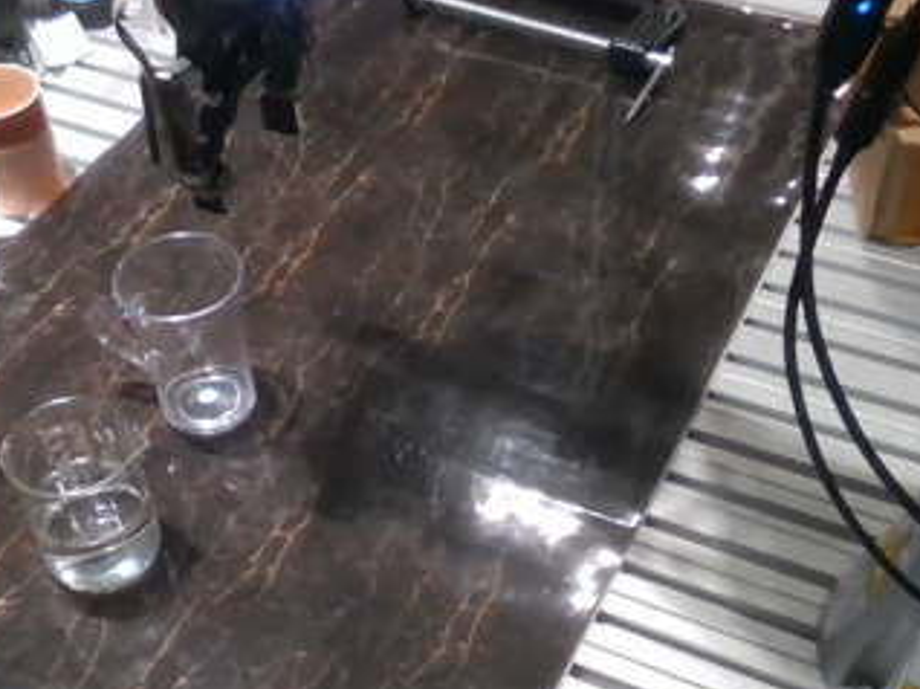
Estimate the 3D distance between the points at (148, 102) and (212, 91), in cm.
4.3
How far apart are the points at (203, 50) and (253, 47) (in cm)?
4.9
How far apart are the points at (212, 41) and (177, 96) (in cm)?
4.1
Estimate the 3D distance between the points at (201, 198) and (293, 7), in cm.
13.1
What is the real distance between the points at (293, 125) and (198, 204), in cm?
9.7
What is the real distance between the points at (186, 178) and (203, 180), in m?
0.011
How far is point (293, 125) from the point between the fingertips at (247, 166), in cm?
4.4
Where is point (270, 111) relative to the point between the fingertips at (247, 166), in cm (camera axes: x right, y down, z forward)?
1.3, -3.9, 1.8
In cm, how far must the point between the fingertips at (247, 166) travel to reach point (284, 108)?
4.6
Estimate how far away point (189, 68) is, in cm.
73.9
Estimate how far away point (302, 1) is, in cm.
80.9
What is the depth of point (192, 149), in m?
0.752
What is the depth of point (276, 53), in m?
0.793
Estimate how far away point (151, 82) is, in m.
0.726
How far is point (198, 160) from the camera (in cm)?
77.1
